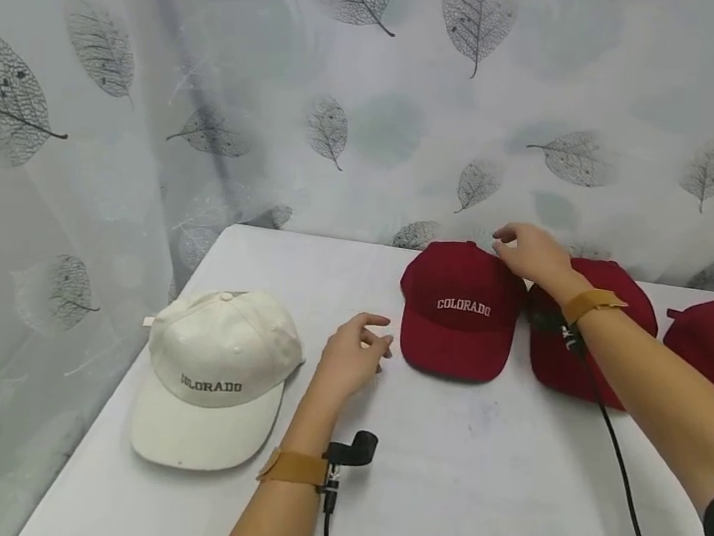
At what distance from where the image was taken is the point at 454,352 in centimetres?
69.2

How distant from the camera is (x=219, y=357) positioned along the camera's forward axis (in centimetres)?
55.7

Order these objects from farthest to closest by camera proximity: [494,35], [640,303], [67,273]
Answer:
[640,303] → [494,35] → [67,273]

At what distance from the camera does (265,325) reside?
599mm

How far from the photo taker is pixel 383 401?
664mm

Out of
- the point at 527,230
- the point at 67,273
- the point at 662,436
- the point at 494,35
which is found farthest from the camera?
the point at 527,230

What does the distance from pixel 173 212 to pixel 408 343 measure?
460 millimetres

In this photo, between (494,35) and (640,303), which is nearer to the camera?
(494,35)

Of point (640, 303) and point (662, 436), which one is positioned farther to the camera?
point (640, 303)

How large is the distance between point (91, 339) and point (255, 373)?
206 millimetres

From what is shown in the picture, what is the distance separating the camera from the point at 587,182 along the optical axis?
0.709 meters

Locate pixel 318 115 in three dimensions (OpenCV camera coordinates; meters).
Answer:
(-0.059, -0.261, 0.711)

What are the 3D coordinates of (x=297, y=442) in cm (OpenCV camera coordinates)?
(-5.9, 19.2, 48.9)

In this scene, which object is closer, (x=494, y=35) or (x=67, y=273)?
(x=67, y=273)

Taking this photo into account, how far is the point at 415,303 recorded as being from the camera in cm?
74.1

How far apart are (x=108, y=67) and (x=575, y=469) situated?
74.4cm

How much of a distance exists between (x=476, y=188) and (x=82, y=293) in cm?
56.4

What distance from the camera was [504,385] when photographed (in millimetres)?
669

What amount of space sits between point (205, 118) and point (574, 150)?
572mm

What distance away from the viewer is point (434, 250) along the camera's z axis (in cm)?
74.9

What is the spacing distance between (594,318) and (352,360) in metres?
0.271

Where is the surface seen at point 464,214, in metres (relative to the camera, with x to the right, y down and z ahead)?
(0.189, -0.104, 0.809)

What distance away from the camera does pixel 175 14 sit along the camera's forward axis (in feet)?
2.012
